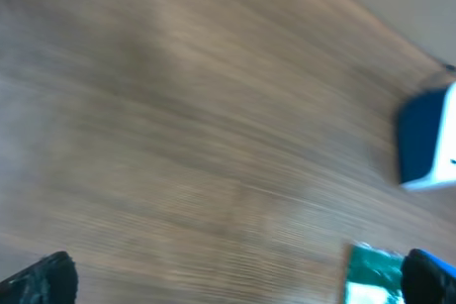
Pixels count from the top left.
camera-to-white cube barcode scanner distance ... 34.4 cm
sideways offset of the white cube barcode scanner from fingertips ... right 22.4 cm
